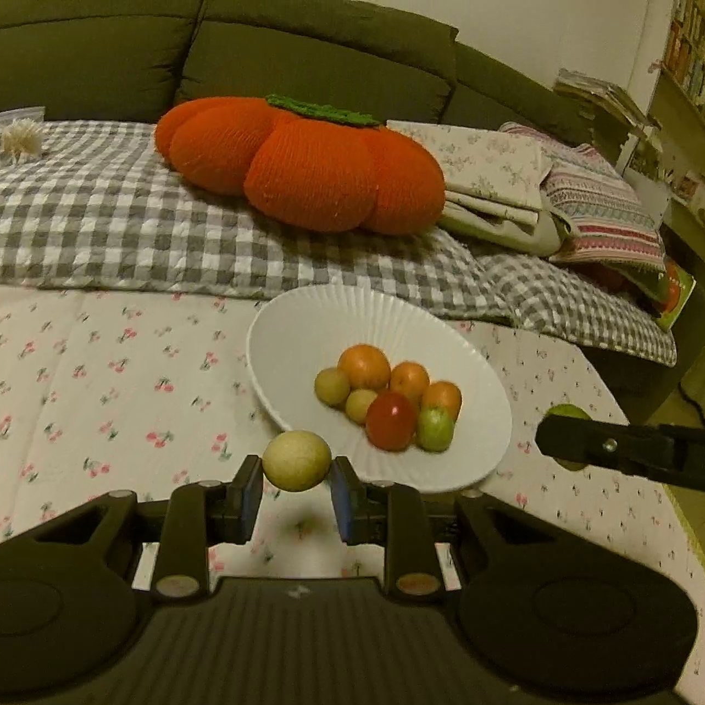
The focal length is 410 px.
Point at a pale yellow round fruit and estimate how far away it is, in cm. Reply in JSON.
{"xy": [298, 460], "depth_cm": 14.9}
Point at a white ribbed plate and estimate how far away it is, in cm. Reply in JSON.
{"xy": [301, 333], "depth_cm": 32.8}
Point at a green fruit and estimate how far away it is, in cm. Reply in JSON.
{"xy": [435, 427], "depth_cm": 25.8}
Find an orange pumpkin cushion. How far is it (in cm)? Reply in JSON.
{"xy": [316, 175], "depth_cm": 34.9}
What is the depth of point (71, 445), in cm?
23.2
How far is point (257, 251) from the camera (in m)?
0.38
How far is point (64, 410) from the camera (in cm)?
24.9
